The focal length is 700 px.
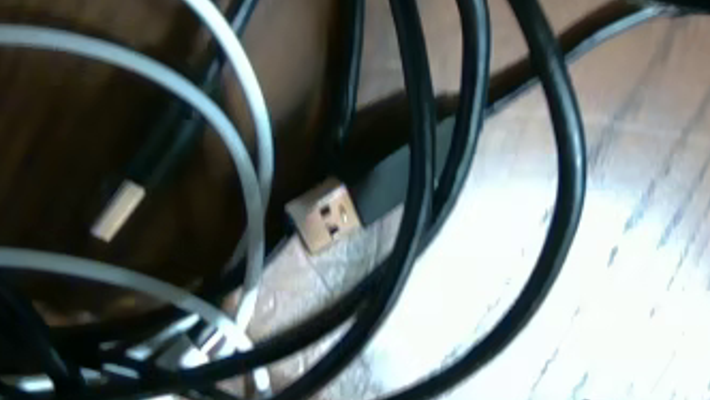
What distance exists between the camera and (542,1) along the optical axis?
0.498 ft

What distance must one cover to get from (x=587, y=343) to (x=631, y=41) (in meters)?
0.07

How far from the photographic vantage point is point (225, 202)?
0.478ft

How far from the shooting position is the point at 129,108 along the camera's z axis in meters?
0.14

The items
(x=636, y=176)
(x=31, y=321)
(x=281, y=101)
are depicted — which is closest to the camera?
(x=31, y=321)

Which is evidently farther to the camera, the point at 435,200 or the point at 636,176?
the point at 636,176

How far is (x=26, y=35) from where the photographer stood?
127 millimetres

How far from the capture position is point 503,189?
15.9 centimetres

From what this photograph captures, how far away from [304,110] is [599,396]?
0.11 meters

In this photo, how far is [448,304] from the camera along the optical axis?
0.530 ft

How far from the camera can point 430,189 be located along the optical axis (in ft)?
0.44

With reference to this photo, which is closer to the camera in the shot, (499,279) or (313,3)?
(313,3)

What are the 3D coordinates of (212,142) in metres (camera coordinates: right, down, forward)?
(-0.028, -0.012, 0.143)

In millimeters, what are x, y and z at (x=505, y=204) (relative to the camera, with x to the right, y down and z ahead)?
(35, 1, 160)

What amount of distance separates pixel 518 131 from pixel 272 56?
0.188 feet

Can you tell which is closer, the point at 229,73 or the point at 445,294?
the point at 229,73

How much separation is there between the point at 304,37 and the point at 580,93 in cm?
6.5

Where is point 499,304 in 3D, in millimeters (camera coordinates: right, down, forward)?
(35, 25, 164)

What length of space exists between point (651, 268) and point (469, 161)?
2.69 inches

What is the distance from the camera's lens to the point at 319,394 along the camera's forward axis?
15.9cm

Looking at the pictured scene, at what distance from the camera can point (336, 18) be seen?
143 mm

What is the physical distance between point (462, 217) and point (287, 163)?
0.137ft

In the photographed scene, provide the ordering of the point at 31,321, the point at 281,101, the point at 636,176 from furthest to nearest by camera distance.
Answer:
the point at 636,176, the point at 281,101, the point at 31,321
